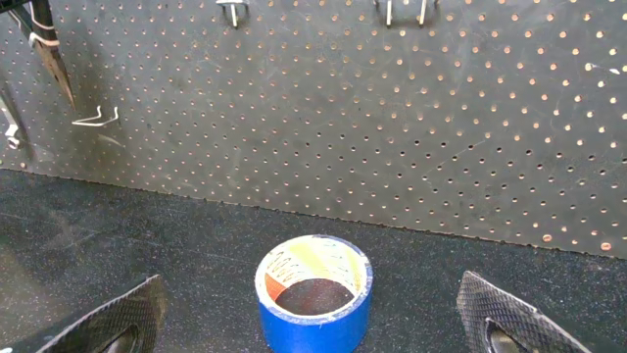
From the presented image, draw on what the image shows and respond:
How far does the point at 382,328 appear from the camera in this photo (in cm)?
26.0

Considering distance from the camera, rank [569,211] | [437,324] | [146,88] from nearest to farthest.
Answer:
[437,324] < [569,211] < [146,88]

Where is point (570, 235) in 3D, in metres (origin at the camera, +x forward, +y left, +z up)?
(0.322, -0.262, -0.057)

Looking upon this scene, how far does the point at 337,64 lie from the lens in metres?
0.312

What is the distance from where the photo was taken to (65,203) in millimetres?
428

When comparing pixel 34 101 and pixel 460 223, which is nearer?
pixel 460 223

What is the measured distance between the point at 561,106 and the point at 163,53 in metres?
0.402

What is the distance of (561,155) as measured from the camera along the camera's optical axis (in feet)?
0.954

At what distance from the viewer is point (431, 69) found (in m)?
0.290

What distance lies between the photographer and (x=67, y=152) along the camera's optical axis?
466 mm

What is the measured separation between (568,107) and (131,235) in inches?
17.95

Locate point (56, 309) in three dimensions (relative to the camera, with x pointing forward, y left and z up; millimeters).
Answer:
(282, 226, -115)

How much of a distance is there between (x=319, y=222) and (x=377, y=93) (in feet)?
0.533

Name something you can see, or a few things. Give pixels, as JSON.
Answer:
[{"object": "bent wire hook", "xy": [99, 115]}]

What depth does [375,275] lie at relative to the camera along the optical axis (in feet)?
1.019

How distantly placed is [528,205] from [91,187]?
55.6 cm

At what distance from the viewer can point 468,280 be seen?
0.093 metres

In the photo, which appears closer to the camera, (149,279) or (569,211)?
(149,279)
